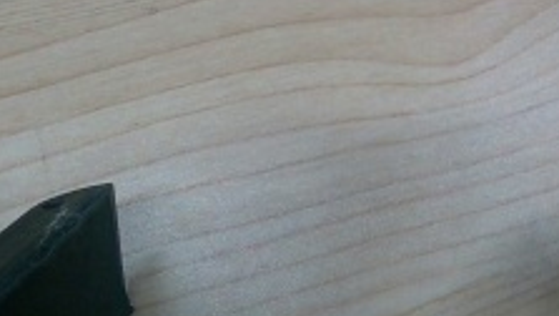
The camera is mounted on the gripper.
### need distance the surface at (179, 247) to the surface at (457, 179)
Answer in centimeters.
5.7 centimeters

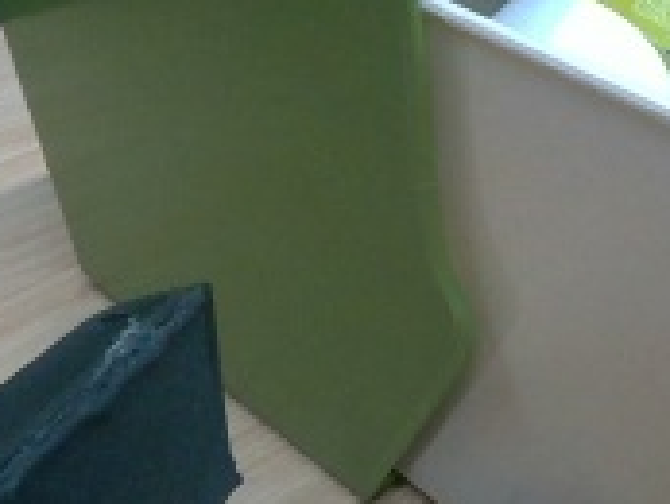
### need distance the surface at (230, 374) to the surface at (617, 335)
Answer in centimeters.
12.7 centimeters

